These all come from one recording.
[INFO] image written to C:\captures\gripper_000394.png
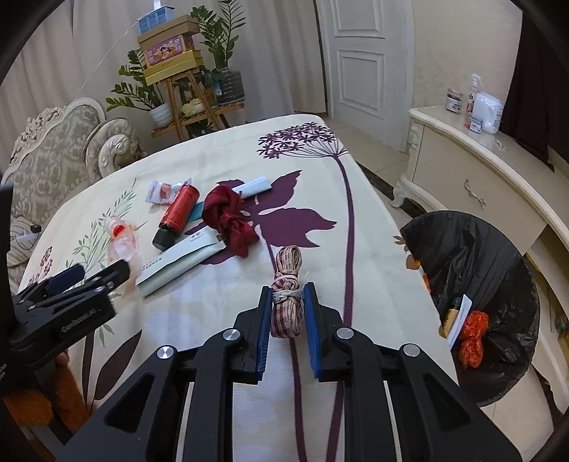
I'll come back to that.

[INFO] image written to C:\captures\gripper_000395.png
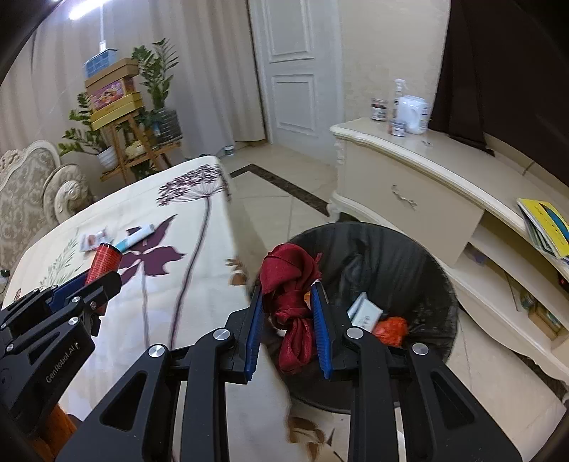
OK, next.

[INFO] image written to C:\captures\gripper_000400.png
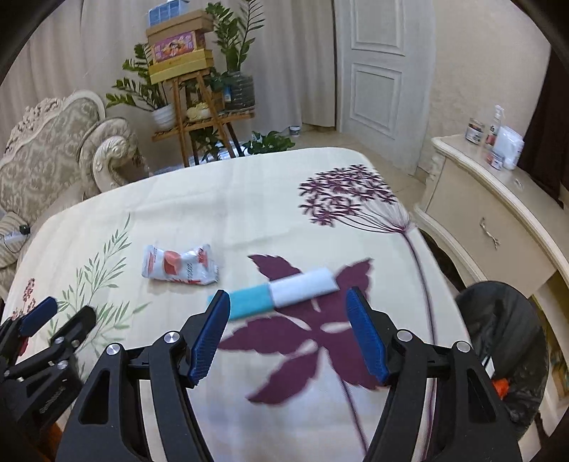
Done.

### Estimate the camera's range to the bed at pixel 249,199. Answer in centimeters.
23.3 centimeters.

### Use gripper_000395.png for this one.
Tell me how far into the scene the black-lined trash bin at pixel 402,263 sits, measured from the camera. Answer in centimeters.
29.6 centimeters.

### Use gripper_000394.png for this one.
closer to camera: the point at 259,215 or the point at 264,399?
The point at 264,399.

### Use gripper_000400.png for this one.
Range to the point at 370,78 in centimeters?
121.3 centimeters.

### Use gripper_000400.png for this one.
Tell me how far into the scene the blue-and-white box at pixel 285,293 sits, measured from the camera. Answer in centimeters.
14.8 centimeters.

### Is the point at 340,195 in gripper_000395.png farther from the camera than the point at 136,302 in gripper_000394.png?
Yes.

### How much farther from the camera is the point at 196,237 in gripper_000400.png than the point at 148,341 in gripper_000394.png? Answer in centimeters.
7.3 centimeters.

